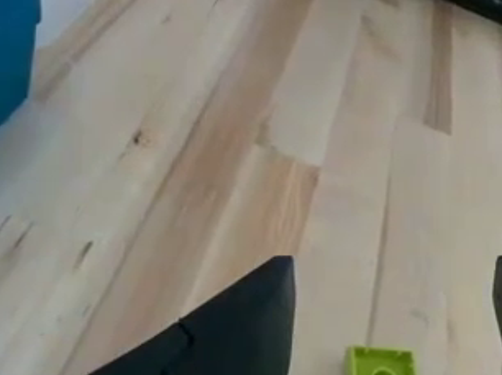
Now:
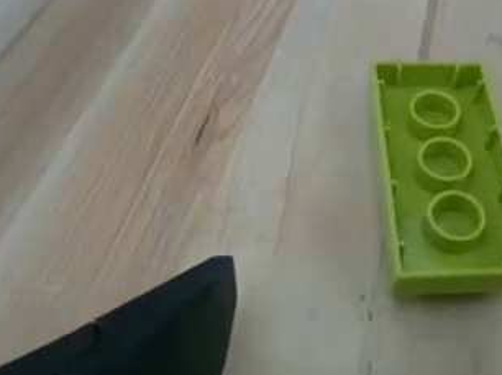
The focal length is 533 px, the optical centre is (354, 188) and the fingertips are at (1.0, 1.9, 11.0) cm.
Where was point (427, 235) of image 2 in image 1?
out of view
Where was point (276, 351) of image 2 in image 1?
out of view
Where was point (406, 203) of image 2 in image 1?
out of view
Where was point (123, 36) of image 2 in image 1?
[182, 292]
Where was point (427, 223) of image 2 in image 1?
out of view
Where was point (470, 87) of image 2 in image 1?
[402, 362]
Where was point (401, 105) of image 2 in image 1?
out of view
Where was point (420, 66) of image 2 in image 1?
[378, 349]
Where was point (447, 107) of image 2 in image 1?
out of view
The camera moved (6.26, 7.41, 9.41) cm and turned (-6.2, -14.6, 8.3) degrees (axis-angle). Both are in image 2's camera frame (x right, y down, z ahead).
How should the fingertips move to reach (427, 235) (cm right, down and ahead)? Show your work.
In image 1: out of view, so can't triangulate
Depth by eye ≈ 11.9 cm
Right of the camera = (x - centre x) · depth / focal length = (427 - 354) · 11.9 / 533 = 1.6 cm
Down from the camera = (y - centre y) · depth / focal length = (235 - 188) · 11.9 / 533 = 1.0 cm
Offset = (right, down, depth) - fingertips = (1.6, 1.0, 11.9) - (1.0, 1.9, 11.0) = (0.6, -0.9, 0.9) cm
Between the fingers? maybe
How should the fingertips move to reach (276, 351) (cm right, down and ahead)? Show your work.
In image 1: out of view, so can't triangulate
Depth by eye ≈ 11.2 cm
Right of the camera = (x - centre x) · depth / focal length = (276 - 354) · 11.2 / 533 = -1.6 cm
Down from the camera = (y - centre y) · depth / focal length = (351 - 188) · 11.2 / 533 = 3.4 cm
Offset = (right, down, depth) - fingertips = (-1.6, 3.4, 11.2) - (1.0, 1.9, 11.0) = (-2.6, 1.5, 0.2) cm
Between the fingers? maybe
